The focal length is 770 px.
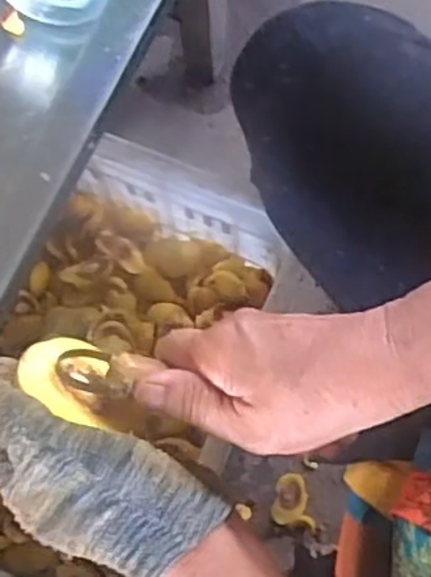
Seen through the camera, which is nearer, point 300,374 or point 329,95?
point 300,374

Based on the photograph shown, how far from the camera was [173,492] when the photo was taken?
1.005 ft

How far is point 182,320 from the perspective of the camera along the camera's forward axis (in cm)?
66.4

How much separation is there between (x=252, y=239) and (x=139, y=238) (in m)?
0.132

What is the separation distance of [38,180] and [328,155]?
6.82 inches

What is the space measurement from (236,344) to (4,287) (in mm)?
133

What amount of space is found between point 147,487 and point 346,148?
0.251 m

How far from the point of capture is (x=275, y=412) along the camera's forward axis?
30.6 centimetres

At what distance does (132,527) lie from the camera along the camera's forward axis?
0.979ft

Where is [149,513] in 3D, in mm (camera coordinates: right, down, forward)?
(-26, 89, 299)

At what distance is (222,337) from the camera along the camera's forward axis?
1.070 ft

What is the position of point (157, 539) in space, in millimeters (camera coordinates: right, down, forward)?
(-23, 99, 298)

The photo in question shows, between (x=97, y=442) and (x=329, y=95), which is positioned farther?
(x=329, y=95)

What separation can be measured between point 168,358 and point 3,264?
10.6 cm

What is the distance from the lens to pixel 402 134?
0.458 m

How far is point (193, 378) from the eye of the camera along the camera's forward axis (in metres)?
0.326

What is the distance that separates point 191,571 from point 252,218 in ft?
1.130

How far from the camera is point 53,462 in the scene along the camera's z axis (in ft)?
0.983

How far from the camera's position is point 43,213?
0.397m

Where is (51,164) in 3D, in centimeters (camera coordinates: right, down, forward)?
(-8.4, -6.3, 40.4)
